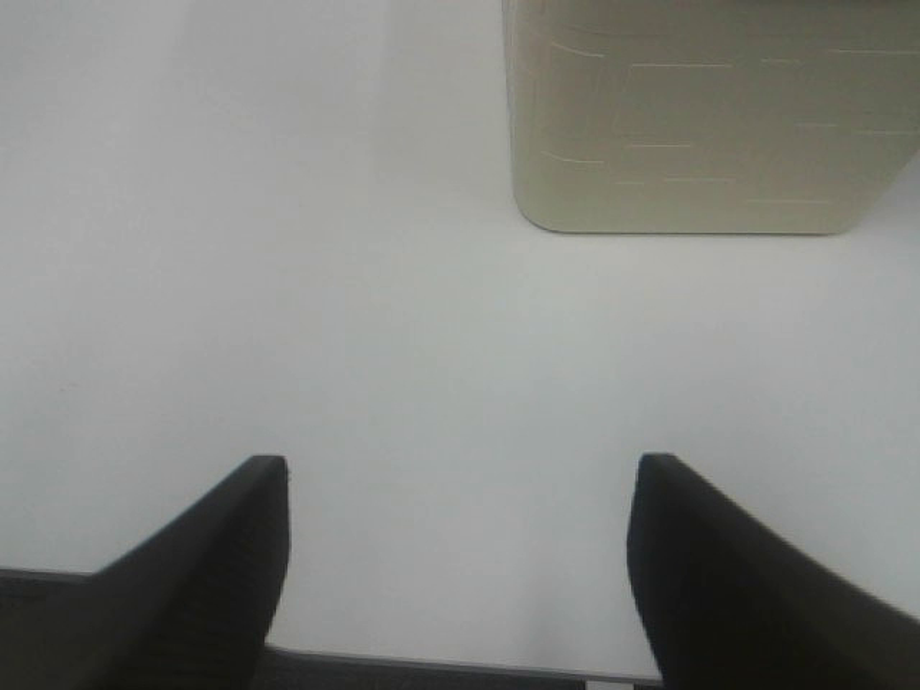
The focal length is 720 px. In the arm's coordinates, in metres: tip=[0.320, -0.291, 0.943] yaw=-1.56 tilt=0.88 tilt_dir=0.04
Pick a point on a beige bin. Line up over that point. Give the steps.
Beige bin: at (692, 115)
Spot straight below the gripper: (464, 637)
Error right in the image: about 0.107 m
Error up in the image: about 0.214 m
Image right, in the arm's axes = (cos(yaw), sin(yaw)) = (cos(-1.56), sin(-1.56)) = (0.011, -1.000)
Image up, in the arm's axes = (-sin(yaw), cos(yaw)) = (1.000, 0.011)
Move = error right * image right + error up * image up = 0.107 * (0.011, -1.000) + 0.214 * (1.000, 0.011) = (0.215, -0.105) m
Goal = tip + move = (0.320, -0.291) + (0.215, -0.105) = (0.535, -0.396) m
Distance to move = sqrt(0.215^2 + (-0.105)^2) = 0.239 m
Lined up to begin with (within 0.02 m)? 0.239 >= 0.02, so no
